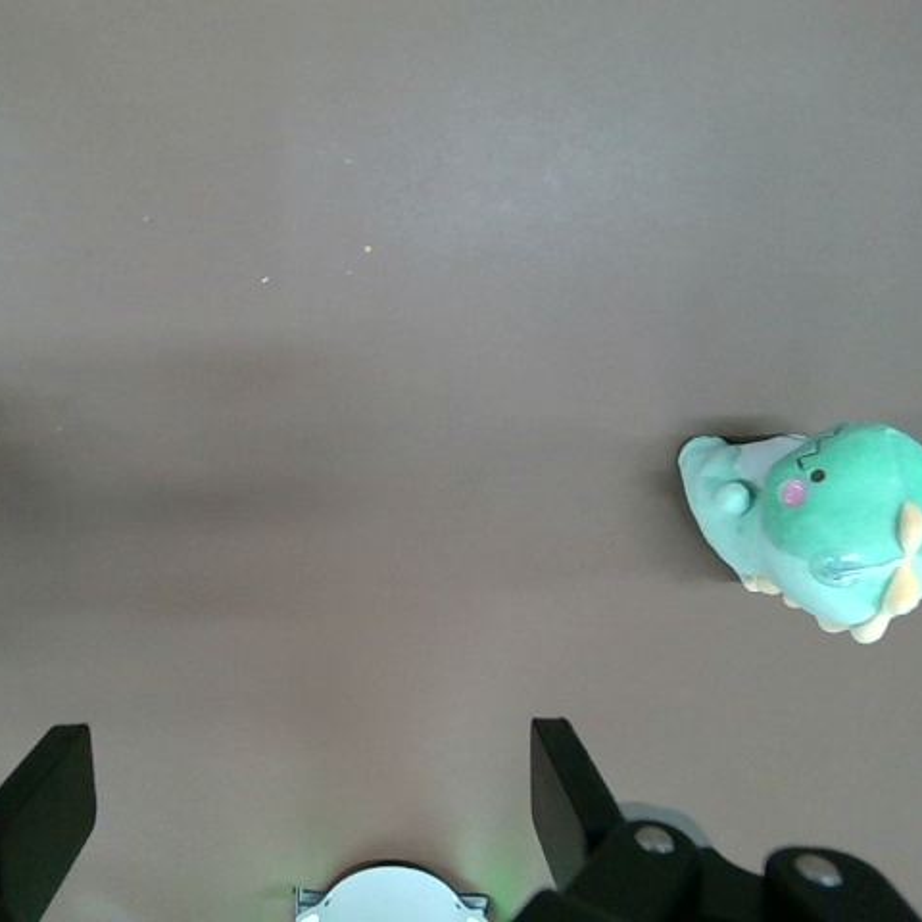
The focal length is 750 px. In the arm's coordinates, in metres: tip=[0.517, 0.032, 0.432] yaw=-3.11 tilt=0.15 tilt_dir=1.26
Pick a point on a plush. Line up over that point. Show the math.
Plush: at (828, 529)
Where the gripper would land: (370, 397)
Offset right in the picture ≈ 0.273 m
Offset up in the picture ≈ -0.052 m
Picture right, in the arm's axes = (cos(yaw), sin(yaw)) = (cos(-3.11), sin(-3.11)) = (-1.000, -0.032)
Picture up, in the arm's axes = (-sin(yaw), cos(yaw)) = (0.032, -1.000)
Move = offset right · picture right + offset up · picture up = 0.273 · (-1.000, -0.032) + (-0.052) · (0.032, -1.000) = (-0.275, 0.043) m
Target = tip + move = (0.517, 0.032) + (-0.275, 0.043) = (0.242, 0.075) m
Length of the move = √((-0.275)² + 0.043²) = 0.278 m
Lined up already (within 0.02 m)? 0.278 ≥ 0.02, so no
